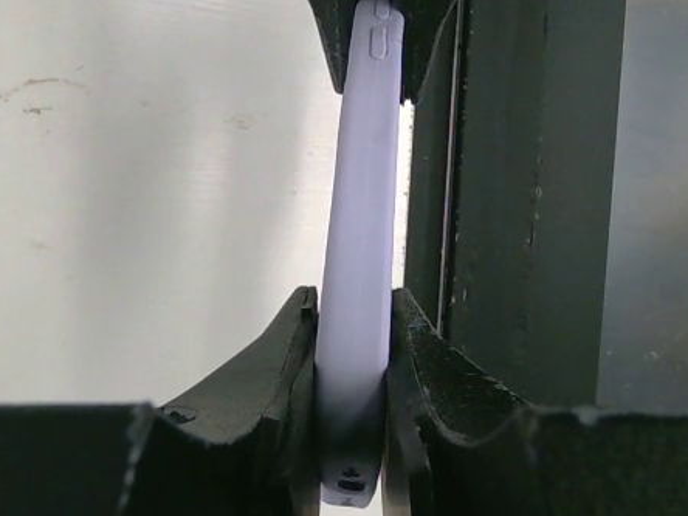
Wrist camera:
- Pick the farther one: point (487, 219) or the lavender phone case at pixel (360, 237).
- point (487, 219)
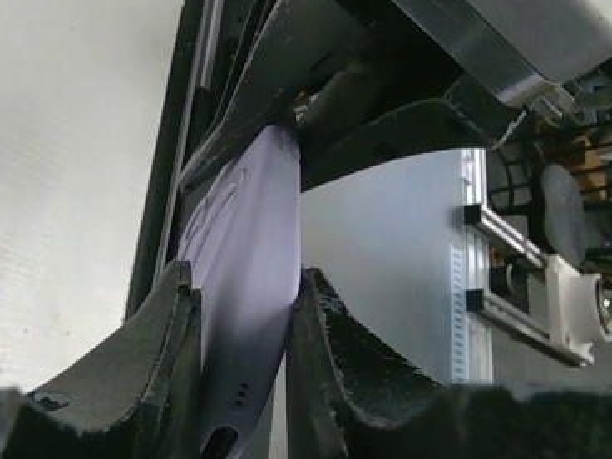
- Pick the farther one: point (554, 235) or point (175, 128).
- point (554, 235)
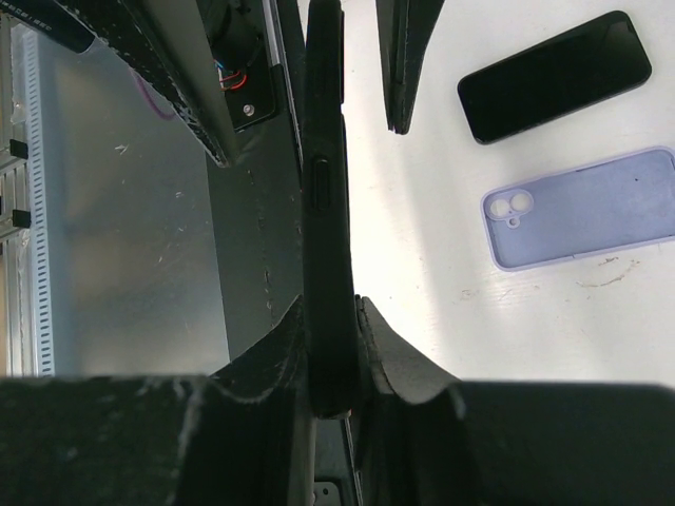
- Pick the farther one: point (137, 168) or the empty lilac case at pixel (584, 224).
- point (137, 168)
